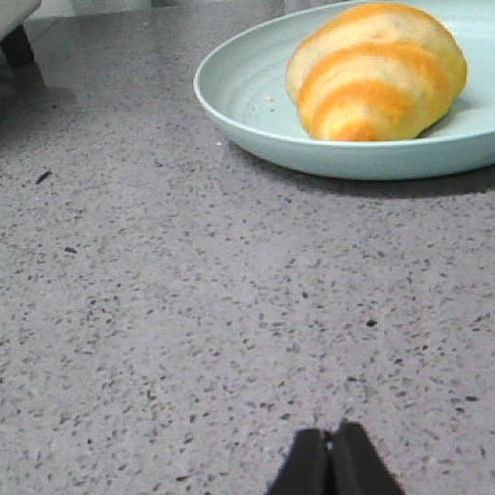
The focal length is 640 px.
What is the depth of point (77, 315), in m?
0.219
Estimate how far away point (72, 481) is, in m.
0.165
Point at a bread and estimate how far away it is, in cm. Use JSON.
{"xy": [374, 72], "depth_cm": 26.4}
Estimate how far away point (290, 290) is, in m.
0.219
